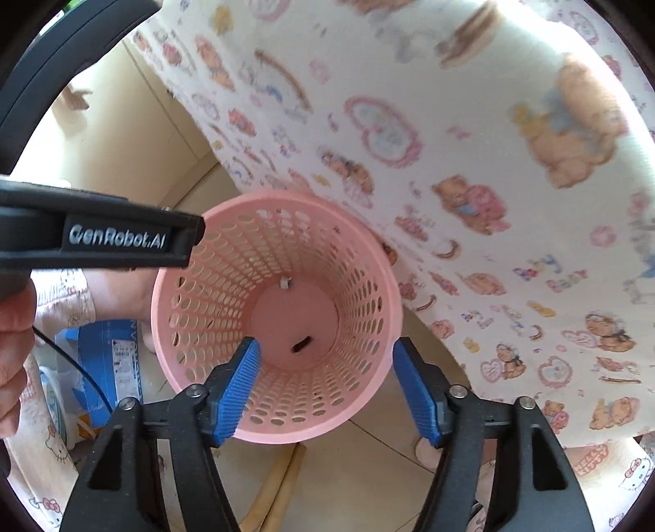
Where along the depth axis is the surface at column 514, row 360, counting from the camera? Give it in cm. 16.8
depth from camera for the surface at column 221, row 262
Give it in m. 0.301
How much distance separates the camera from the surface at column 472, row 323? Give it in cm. 20.4
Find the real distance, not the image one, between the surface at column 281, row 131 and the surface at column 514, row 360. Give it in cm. 25.7
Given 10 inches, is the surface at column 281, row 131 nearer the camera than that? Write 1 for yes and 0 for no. 1
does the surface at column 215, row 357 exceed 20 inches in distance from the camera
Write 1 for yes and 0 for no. 0
